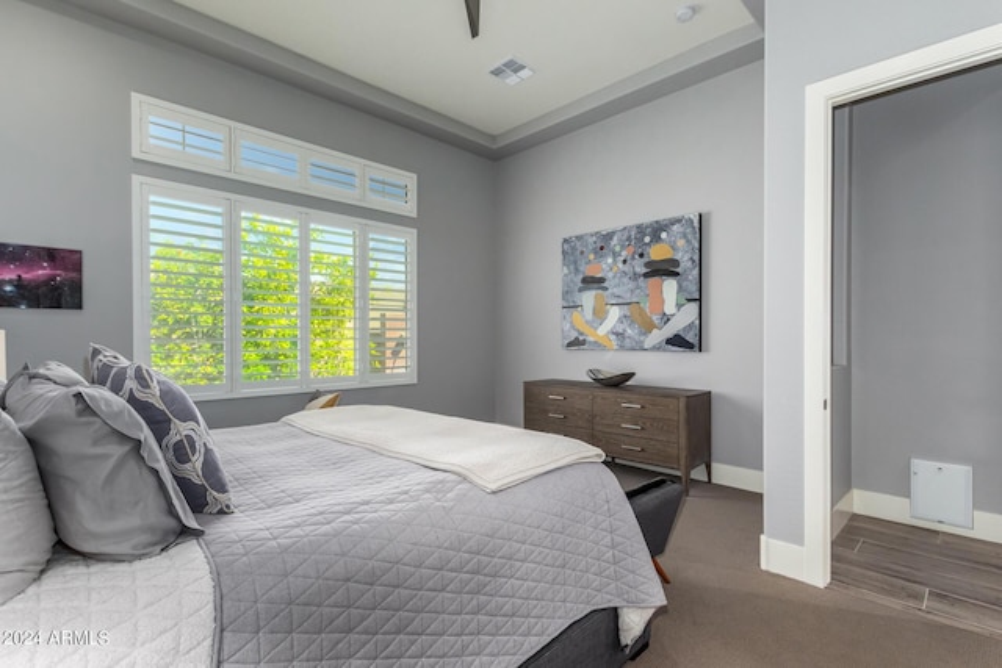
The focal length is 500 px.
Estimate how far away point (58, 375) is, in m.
1.284
